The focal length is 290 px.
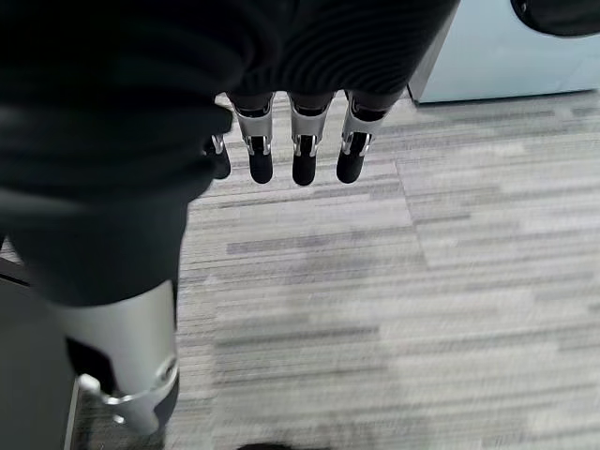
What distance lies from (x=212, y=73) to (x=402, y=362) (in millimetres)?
612

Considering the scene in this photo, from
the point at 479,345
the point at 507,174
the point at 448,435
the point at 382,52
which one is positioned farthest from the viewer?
the point at 507,174

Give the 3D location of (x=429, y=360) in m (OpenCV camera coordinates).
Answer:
(0.272, 0.231, 0.553)

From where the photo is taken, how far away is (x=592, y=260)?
62.4 cm

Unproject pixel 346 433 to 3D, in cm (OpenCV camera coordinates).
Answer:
(10.6, 34.0, 51.1)

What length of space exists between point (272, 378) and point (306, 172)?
461mm

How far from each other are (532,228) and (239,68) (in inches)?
32.56

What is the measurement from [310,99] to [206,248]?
590 mm

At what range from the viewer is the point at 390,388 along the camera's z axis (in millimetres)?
536

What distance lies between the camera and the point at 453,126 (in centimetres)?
79.6

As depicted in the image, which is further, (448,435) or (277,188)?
(277,188)

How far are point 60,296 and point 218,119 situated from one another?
0.042 m

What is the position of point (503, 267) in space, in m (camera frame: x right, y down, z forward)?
(0.463, 0.063, 0.625)

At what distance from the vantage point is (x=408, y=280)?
0.620m

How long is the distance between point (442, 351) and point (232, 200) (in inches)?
21.79

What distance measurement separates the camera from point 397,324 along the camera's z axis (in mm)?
583

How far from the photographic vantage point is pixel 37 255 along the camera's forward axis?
41 mm

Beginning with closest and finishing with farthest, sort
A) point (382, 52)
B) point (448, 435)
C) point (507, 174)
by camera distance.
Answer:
point (382, 52) → point (448, 435) → point (507, 174)

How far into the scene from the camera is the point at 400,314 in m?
0.591

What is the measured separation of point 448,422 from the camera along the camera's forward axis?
1.674 feet

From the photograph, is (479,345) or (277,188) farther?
(277,188)

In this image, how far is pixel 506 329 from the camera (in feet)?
1.874
